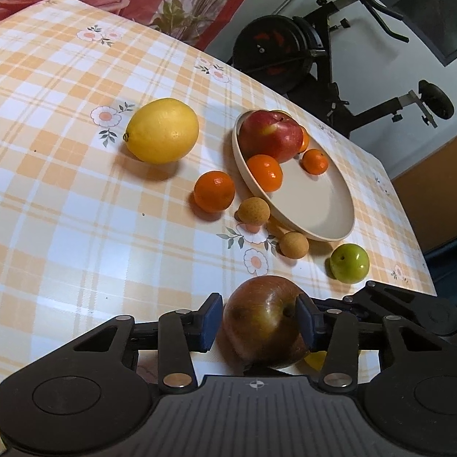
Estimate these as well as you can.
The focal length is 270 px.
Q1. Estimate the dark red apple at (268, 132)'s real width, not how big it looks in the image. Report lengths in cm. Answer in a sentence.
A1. The dark red apple at (268, 132) has a width of 7.0 cm.

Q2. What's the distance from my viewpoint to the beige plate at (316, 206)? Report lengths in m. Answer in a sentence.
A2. The z-distance from the camera to the beige plate at (316, 206) is 0.347 m.

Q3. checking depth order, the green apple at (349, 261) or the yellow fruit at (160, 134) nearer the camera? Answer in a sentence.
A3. Between the yellow fruit at (160, 134) and the green apple at (349, 261), the nearer to the camera turns out to be the yellow fruit.

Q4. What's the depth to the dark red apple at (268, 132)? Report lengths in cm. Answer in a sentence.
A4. In this image, the depth of the dark red apple at (268, 132) is roughly 26.2 cm.

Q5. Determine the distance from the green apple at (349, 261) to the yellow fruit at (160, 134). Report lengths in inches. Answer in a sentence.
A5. The real-world distance between the green apple at (349, 261) and the yellow fruit at (160, 134) is approximately 8.7 in.

